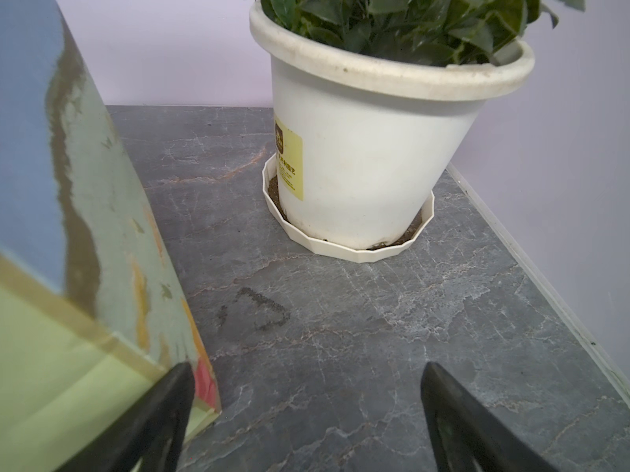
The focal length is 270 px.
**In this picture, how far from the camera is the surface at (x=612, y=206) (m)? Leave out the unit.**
0.217

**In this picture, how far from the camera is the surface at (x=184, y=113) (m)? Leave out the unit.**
0.340

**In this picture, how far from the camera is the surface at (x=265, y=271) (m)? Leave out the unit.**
0.209

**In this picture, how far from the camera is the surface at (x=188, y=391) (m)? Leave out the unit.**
0.091

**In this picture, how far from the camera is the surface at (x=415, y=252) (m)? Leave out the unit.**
0.239

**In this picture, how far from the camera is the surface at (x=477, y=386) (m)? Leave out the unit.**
0.175

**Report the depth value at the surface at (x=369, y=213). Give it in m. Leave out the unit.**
0.188

